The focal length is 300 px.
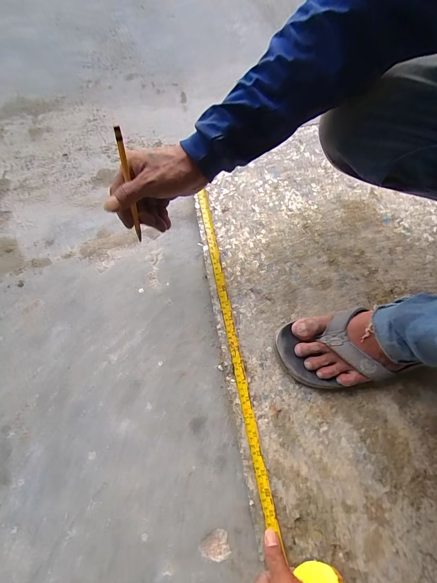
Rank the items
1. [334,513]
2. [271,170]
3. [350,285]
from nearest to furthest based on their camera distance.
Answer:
[334,513] < [350,285] < [271,170]

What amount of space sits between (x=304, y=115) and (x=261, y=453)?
440 millimetres

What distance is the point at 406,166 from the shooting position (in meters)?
0.341

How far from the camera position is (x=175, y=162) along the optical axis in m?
0.339

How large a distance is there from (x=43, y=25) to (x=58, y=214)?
52.1 centimetres

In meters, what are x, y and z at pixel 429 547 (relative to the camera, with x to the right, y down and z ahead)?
(0.282, 0.343, 0.401)

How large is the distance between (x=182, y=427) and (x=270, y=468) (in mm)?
141

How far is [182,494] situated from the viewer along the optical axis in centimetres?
44.0

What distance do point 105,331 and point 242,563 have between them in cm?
39.2

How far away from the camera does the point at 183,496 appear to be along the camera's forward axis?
1.445ft

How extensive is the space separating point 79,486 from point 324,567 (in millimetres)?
345

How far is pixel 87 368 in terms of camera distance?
49.1 cm

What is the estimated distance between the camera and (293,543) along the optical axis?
40.6 cm

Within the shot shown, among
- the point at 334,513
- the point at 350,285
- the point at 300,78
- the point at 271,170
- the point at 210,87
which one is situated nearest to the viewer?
the point at 300,78

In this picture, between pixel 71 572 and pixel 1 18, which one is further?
pixel 1 18

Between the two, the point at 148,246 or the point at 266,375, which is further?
the point at 148,246

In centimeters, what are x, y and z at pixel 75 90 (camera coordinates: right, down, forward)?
(-30.5, -43.0, 64.2)

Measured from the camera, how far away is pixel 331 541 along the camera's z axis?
40.7cm

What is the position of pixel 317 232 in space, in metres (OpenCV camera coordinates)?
(0.176, -0.105, 0.535)

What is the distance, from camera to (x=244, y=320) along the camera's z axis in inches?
19.34

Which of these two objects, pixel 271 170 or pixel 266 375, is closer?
pixel 266 375

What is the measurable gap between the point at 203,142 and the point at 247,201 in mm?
235

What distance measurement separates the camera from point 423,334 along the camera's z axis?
0.295 m
